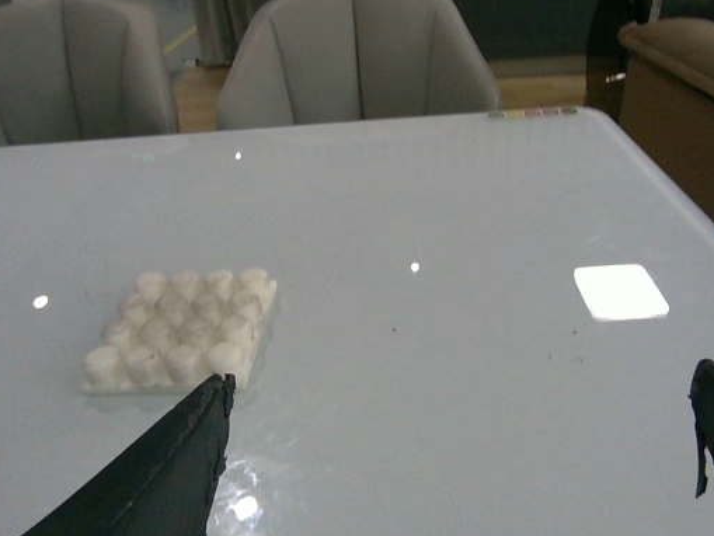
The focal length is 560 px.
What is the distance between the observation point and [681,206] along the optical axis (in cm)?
59.9

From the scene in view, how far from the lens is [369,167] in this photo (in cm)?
73.2

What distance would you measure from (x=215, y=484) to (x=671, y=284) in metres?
0.510

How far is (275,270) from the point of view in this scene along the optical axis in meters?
0.563

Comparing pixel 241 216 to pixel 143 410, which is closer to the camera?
pixel 143 410

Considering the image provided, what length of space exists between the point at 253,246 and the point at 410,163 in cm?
25.1

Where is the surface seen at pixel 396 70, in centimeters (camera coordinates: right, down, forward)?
(6.8, -34.0, 95.1)

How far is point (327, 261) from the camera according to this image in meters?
0.568

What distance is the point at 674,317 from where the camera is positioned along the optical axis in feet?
1.518

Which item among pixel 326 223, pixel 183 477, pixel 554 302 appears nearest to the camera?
pixel 183 477

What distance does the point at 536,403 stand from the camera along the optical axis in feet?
1.324

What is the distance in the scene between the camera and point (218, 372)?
17.34 inches

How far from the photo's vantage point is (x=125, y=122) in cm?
98.5

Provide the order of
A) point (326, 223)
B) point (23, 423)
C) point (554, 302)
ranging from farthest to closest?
point (326, 223), point (554, 302), point (23, 423)

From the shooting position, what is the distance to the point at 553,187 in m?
0.657

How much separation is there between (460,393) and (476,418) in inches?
0.99

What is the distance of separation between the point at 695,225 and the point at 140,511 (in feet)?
2.079

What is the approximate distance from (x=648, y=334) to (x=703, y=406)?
0.399m

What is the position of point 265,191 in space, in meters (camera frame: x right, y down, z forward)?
(-0.113, -0.096, 0.705)

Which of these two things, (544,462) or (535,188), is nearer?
(544,462)

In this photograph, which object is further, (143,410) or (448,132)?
(448,132)

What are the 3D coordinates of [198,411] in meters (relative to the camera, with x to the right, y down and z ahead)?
(-0.025, 0.022, 0.089)

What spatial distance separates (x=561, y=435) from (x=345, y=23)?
2.610ft
